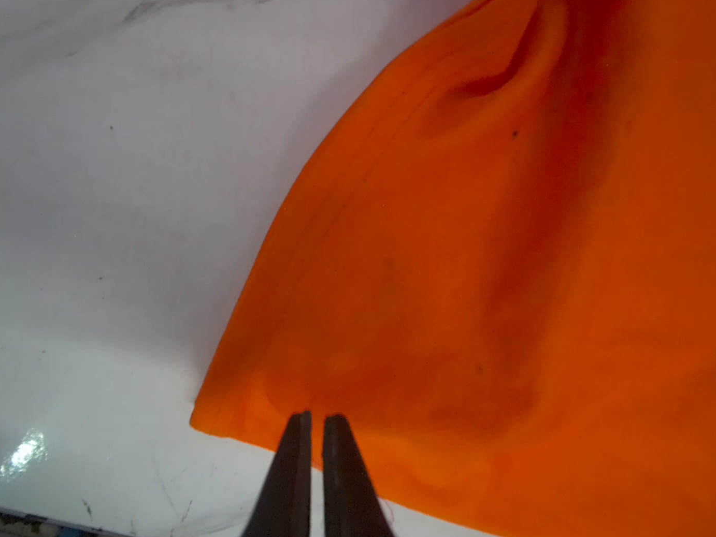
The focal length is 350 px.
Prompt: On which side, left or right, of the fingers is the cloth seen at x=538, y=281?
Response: Should be right.

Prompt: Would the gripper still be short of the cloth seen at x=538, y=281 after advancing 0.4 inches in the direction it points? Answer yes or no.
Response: Yes.

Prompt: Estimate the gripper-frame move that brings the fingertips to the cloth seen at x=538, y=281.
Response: Move the gripper 2.5 inches to the right, 1.2 inches up and 0.9 inches forward.

